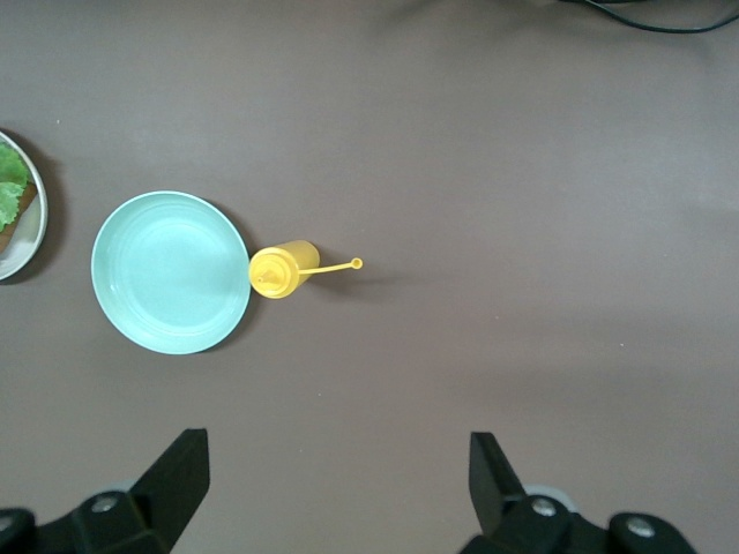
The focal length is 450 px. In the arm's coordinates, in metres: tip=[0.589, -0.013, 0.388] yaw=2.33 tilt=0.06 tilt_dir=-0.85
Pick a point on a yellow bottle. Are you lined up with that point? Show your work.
Yellow bottle: pixel (281, 268)
Going straight down, the gripper lands at: (380, 291)
Gap right in the picture ≈ -0.082 m
Gap up in the picture ≈ 0.044 m
Picture right, in the arm's axes = (cos(yaw), sin(yaw)) = (cos(2.33), sin(2.33)) = (-0.688, 0.725)
Picture up, in the arm's axes = (-sin(yaw), cos(yaw)) = (-0.725, -0.688)
Move = gap right × picture right + gap up × picture up = -0.082 × (-0.688, 0.725) + 0.044 × (-0.725, -0.688) = (0.025, -0.090) m
New position = tip + move = (0.589, -0.013) + (0.025, -0.090) = (0.614, -0.103) m
Distance to move = √(0.025² + (-0.090)²) = 0.093 m
Lined up (within 0.02 m)? 0.093 ≥ 0.02, so no
